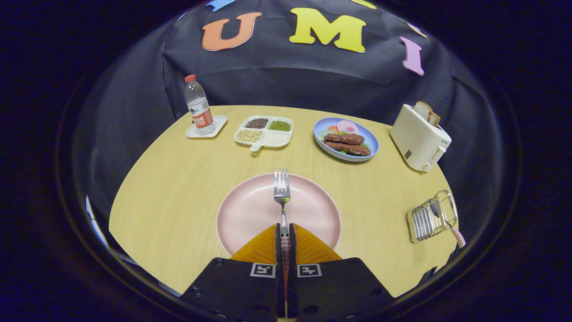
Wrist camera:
Q: What's the distance to the spot at (254, 116) from the camera position?
A: 470 mm.
Q: Which one is farther, camera-wise: the spot at (408, 196) or the spot at (309, 269)?
A: The spot at (408, 196).
Q: So which is further, the spot at (347, 201) or the spot at (234, 99)?
A: The spot at (234, 99).
Q: Between the spot at (171, 176) and the spot at (226, 244), what's closest to the camera?
A: The spot at (226, 244).
Q: how far the spot at (234, 99) from the spot at (226, 244)
A: 732 mm.
